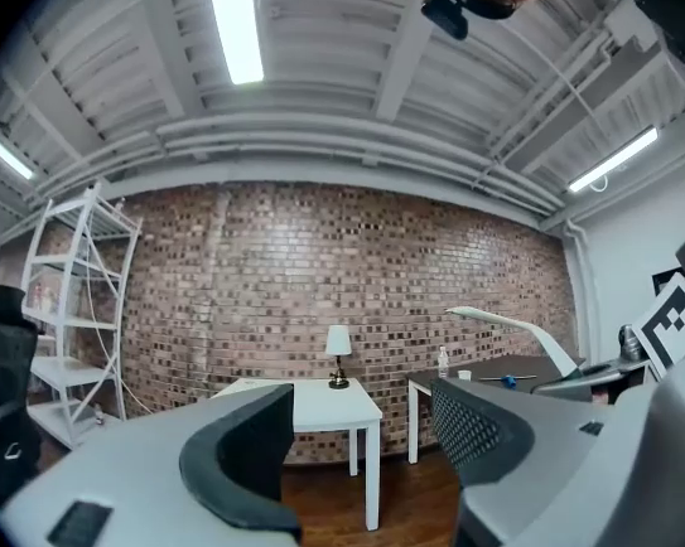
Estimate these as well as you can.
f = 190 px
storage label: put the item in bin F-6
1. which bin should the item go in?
it should go in bin F-6.
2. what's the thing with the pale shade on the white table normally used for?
lighting up a room
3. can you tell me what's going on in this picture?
it's a wide-angle view of a room with a brick wall, a white table with a lamp on it, a darker table beside it, a white shelf on the left, and grey and black gripper parts up close.
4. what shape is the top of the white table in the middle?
it looks like a rectangle.
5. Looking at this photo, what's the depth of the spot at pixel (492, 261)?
1.73 metres
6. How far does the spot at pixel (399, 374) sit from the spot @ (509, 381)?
0.77 metres
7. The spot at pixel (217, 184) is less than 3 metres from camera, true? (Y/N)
Y
